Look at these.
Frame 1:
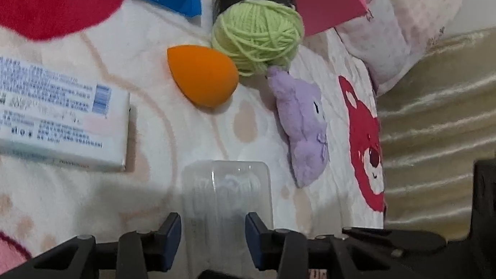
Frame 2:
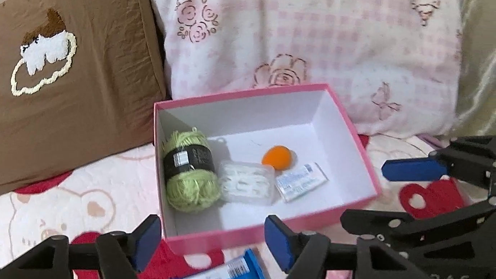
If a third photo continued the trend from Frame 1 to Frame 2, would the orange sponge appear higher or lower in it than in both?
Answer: Lower.
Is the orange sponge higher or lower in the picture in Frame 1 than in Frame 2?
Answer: Higher.
